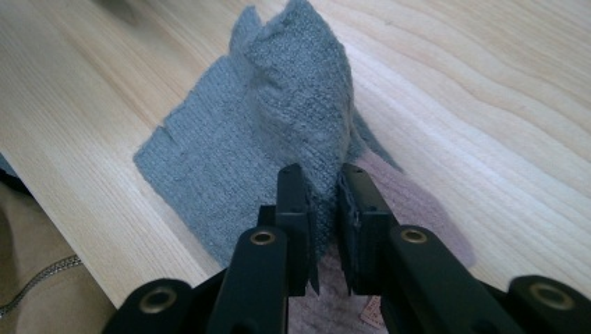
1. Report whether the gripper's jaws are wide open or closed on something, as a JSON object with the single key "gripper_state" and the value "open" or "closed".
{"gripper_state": "closed"}
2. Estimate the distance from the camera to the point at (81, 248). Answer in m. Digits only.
0.179
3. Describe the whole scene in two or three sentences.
A black gripper is pinching a blue-grey knitted fabric item above a light wooden surface. A pinkish-mauve knitted section lies beneath and beside it. At the left, past the edge of the surface, there is a tan area with a thin dark cord.
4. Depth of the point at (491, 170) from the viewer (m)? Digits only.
0.161
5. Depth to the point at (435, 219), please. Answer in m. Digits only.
0.145
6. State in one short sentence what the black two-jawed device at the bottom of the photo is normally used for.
It is used for grasping and holding objects.
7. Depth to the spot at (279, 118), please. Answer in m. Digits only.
0.105
